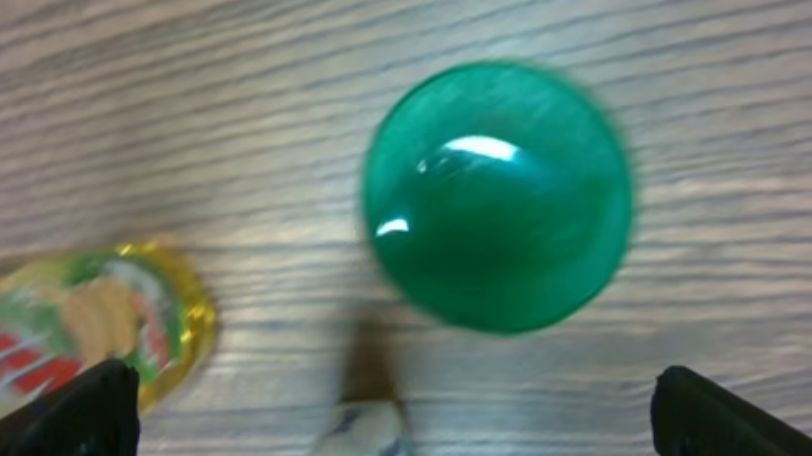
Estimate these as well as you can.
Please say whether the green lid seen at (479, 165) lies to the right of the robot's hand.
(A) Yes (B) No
(A) Yes
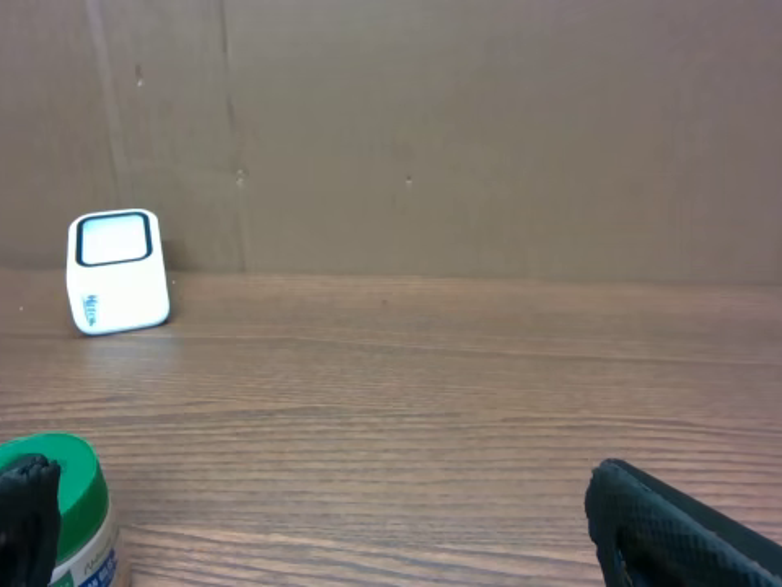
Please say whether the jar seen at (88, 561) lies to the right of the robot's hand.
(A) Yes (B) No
(B) No
